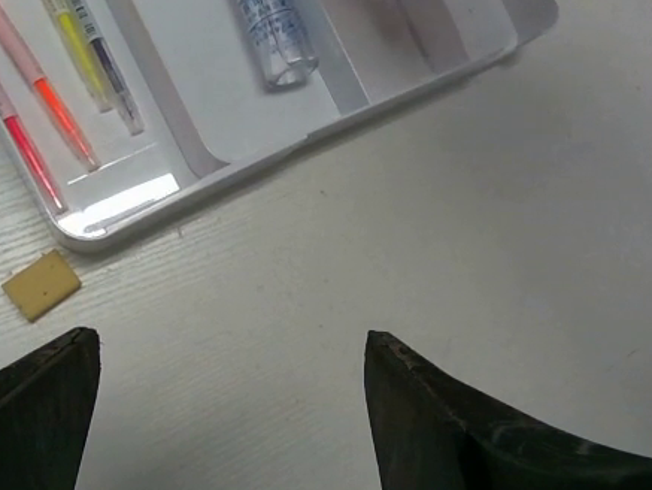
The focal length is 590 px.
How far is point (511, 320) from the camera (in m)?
0.379
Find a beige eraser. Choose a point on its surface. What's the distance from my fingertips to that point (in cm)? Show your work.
Where the fingertips would meet: at (228, 343), depth ≈ 14.9 cm
Beige eraser: at (42, 286), depth ≈ 28.9 cm
Ahead = object depth - fingertip depth = 28.9 - 14.9 = 14.0 cm
Right of the fingertips ≈ -9.7 cm
Down from the fingertips ≈ -1.3 cm
Total distance = sqrt(ahead^2 + right^2 + down^2) = sqrt(14.0^2 + (-9.7)^2 + (-1.3)^2) = 17.1 cm
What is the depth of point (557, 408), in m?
0.382
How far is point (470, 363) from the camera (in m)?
0.367
